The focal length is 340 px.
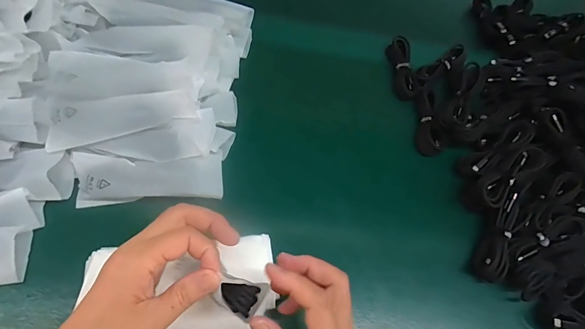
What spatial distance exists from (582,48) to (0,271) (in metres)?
0.83

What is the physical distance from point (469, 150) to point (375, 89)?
15.3 centimetres

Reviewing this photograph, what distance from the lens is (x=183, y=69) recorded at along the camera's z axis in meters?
0.35

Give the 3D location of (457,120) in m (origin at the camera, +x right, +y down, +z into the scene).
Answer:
(0.226, -0.060, 0.465)

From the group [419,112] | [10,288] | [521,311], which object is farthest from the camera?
[419,112]

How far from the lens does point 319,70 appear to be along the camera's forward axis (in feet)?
1.65

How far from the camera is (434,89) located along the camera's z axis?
0.50 meters

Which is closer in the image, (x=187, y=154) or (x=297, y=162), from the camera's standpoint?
(x=187, y=154)

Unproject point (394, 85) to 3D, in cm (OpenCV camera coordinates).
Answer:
(15.3, -11.9, 50.7)

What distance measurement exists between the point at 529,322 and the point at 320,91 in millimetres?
378

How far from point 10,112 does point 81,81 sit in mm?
73

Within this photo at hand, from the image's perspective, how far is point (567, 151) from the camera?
455mm

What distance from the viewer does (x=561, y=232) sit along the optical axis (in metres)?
0.41

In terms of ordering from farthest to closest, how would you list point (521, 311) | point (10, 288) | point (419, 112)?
point (419, 112)
point (521, 311)
point (10, 288)

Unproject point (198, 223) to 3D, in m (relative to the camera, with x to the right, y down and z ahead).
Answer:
(-0.073, 0.046, 0.263)

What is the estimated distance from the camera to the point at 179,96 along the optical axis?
0.35 metres

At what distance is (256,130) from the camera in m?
0.48

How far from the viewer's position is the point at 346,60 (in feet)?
1.71

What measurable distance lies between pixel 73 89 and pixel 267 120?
234mm

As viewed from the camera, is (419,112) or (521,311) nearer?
(521,311)

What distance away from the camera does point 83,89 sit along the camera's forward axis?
0.35 m

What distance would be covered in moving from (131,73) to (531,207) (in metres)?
0.49
